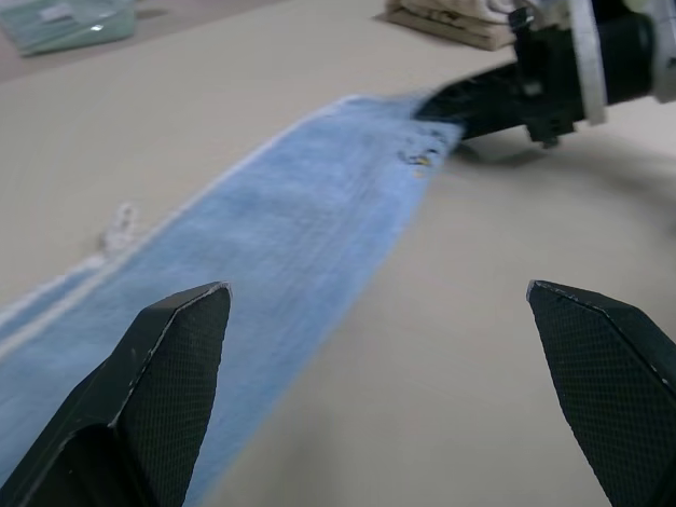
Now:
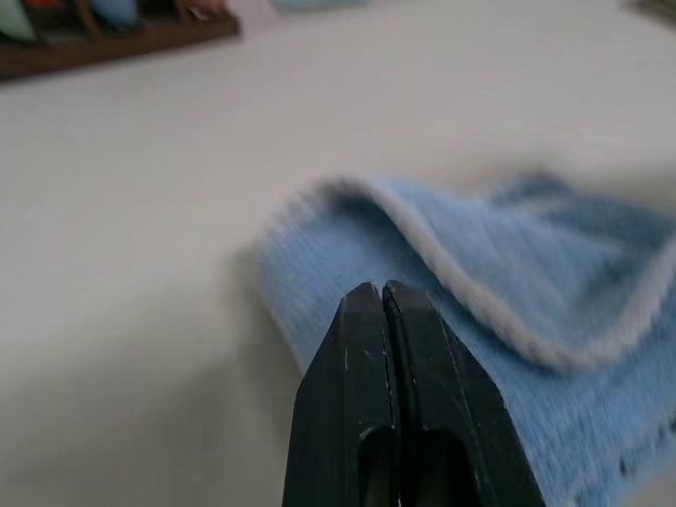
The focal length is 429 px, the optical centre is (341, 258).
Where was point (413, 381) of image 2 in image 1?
on the gripper
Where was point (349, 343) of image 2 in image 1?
on the gripper
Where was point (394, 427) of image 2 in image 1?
on the gripper
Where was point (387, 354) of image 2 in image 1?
on the gripper
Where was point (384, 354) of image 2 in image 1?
on the gripper
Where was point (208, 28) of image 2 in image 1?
out of view
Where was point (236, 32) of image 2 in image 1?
out of view
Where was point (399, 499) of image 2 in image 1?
on the gripper
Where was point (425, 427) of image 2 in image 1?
on the gripper
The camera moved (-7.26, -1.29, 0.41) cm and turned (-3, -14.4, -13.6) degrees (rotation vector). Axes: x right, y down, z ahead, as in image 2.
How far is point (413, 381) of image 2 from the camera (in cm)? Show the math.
Same point in image 1: it moves with the camera, so can't triangulate
Depth ≈ 6.3 cm
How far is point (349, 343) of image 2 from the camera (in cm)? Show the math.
Same point in image 1: it moves with the camera, so can't triangulate
Depth ≈ 7.0 cm
